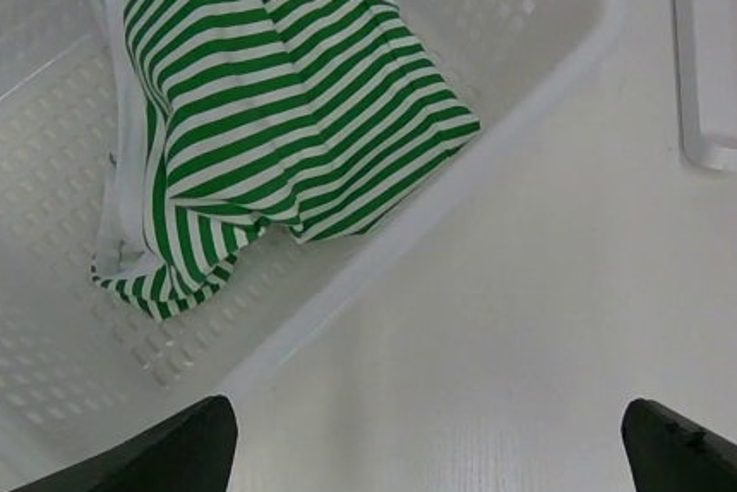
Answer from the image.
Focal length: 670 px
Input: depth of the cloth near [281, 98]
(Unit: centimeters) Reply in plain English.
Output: Judging by eye, the cloth near [281, 98] is 29.6 cm from the camera.
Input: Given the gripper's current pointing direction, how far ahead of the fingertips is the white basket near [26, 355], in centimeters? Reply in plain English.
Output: The forward offset of the white basket near [26, 355] from the gripper's fingertips along the approach axis is 10.0 cm.
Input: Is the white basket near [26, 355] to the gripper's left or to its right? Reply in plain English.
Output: To reach the white basket near [26, 355], the hand has to go left.
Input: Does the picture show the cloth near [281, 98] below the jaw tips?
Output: No.
